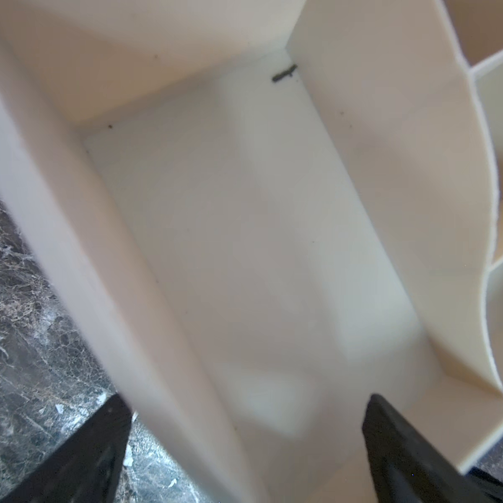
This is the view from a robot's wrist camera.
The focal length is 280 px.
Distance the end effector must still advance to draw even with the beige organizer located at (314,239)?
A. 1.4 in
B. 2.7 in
A.
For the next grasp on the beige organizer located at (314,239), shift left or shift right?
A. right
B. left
A.
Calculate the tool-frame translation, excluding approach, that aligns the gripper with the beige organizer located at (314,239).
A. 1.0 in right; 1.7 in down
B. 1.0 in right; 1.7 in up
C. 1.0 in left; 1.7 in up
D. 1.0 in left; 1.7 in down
B.
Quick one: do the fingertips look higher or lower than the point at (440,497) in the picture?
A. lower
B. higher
B.
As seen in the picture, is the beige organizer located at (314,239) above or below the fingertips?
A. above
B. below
A.
